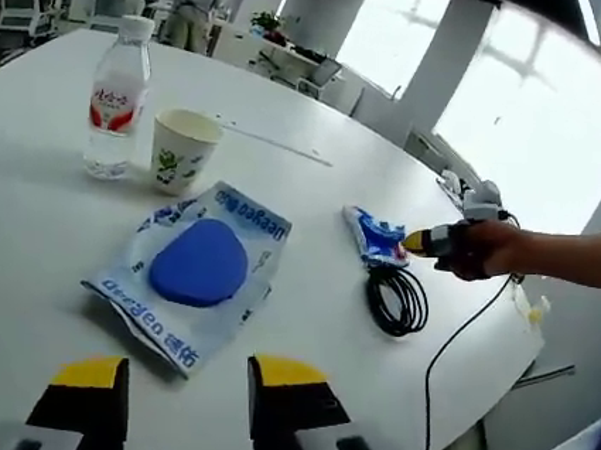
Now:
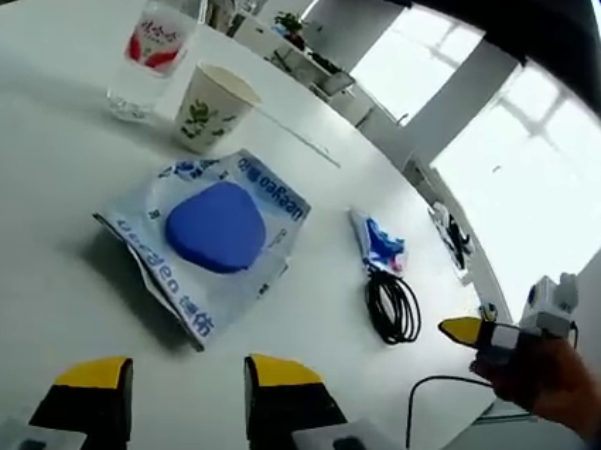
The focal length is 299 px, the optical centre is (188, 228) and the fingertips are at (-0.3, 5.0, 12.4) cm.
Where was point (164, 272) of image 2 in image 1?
[148, 318]
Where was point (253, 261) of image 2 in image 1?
[237, 288]
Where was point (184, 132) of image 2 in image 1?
[159, 179]
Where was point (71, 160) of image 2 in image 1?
[59, 231]
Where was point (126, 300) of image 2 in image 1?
[120, 342]
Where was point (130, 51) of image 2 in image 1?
[92, 120]
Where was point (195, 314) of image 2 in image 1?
[180, 348]
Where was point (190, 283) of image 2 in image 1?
[174, 322]
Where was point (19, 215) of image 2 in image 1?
[21, 288]
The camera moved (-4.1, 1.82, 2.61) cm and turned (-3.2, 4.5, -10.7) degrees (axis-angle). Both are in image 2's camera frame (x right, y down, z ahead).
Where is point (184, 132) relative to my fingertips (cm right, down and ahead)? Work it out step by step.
In image 1: (159, 179)
Lens distortion: small
Without the rotation = (159, 179) rotated by (3.2, -4.5, 10.7) degrees = (146, 154)
Parallax in x = 146 - 184 = -38 px
Pixels from centre = 146 - 188 = -42 px
Depth = (focal length * move right - pixels from centre * move ahead) / parallax = (299 * (-4.1) - (-42) * 2.61) / (-38) = (-1225.9 - (-109.62)) / (-38) = -1116.28 / (-38) = 29.4 cm
Right of the camera ~ -0.4 cm
Down from the camera ~ -9.8 cm
From the fingertips = (right, down, depth) - fingertips = (-0.4, -9.8, 29.4) - (-0.3, 5.0, 12.4) = (-0.1, -14.8, 17.0) cm
Between the fingers? no
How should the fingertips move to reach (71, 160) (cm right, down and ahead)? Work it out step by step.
In image 1: (59, 231)
Lens distortion: small
Without the rotation = (59, 231) rotated by (3.2, -4.5, 10.7) degrees = (33, 187)
Parallax in x = 33 - 71 = -38 px
Pixels from centre = 33 - 188 = -155 px
Depth = (focal length * move right - pixels from centre * move ahead) / parallax = (299 * (-4.1) - (-155) * 2.61) / (-38) = (-1225.9 - (-404.55)) / (-38) = -821.35 / (-38) = 21.6 cm
Right of the camera ~ -9.2 cm
Down from the camera ~ -5.3 cm
From the fingertips = (right, down, depth) - fingertips = (-9.2, -5.3, 21.6) - (-0.3, 5.0, 12.4) = (-8.9, -10.3, 9.2) cm
Between the fingers? no
